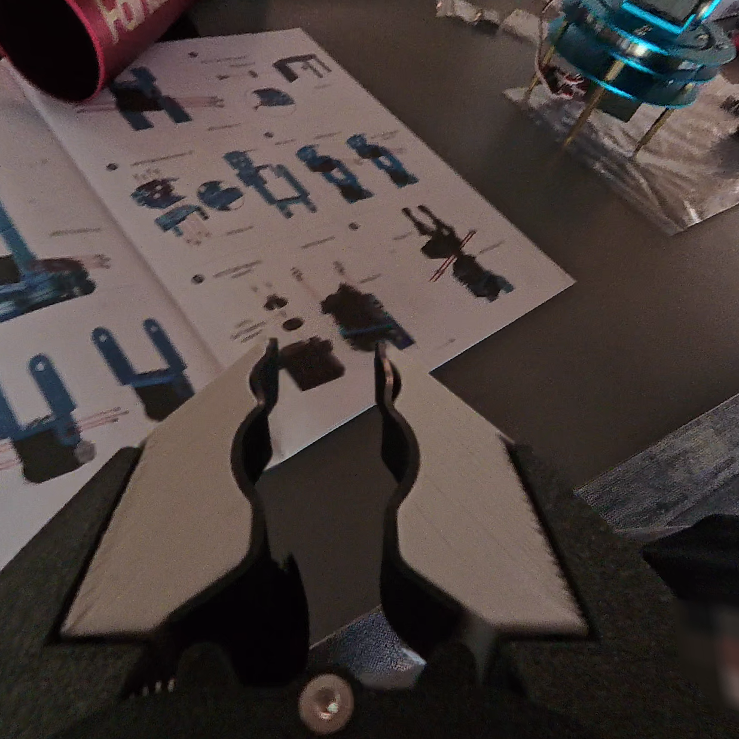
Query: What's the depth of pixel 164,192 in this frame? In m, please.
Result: I'd estimate 0.244 m.
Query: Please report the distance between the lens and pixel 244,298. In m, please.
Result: About 0.222 m from the camera.
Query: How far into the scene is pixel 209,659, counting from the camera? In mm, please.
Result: Somewhere near 55 mm.
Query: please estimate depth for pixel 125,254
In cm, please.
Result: Approximately 21.4 cm.
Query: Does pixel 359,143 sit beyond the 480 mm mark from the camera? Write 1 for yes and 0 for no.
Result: 0
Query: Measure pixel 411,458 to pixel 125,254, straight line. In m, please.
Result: My estimate is 0.183 m.
